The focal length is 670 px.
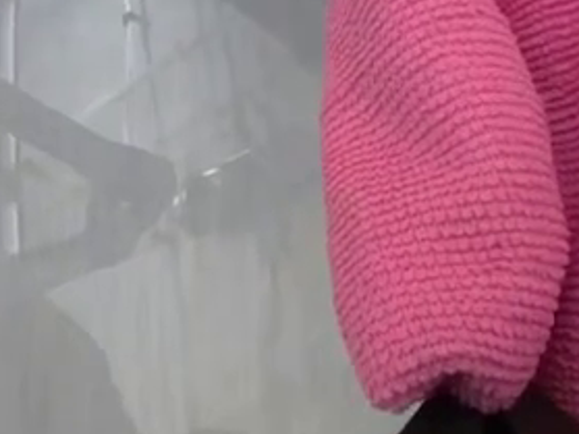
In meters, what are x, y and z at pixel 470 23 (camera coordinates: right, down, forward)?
(0.031, -0.033, 0.113)

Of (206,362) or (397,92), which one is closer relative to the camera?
(397,92)

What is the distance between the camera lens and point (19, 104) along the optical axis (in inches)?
9.82

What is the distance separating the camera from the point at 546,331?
9.7 centimetres

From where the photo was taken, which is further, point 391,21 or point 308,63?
point 308,63

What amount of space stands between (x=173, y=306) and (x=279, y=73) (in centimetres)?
6.2

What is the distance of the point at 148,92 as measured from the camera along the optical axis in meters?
0.202

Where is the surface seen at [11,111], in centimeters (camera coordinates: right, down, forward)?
(-9.2, -3.5, 25.3)

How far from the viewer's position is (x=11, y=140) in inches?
9.74

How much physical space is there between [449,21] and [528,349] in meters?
0.057

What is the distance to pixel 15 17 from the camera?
0.881 ft

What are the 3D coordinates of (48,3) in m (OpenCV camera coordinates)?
(-0.079, -0.072, 0.254)

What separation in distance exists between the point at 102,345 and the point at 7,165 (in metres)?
0.088

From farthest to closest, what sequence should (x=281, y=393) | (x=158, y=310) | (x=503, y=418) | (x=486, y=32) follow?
(x=158, y=310) > (x=281, y=393) > (x=486, y=32) > (x=503, y=418)

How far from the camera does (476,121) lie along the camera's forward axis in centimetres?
10.5

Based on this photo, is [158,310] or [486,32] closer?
[486,32]

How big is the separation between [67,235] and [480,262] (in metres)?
0.145

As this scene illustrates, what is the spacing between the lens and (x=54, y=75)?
239mm

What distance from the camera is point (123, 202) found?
7.74 inches

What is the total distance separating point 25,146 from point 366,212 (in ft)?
0.531

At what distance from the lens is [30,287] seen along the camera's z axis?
21.7 centimetres

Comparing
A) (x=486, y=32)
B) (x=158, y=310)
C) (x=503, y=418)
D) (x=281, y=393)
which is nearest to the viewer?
(x=503, y=418)

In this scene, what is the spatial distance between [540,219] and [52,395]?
14.9cm
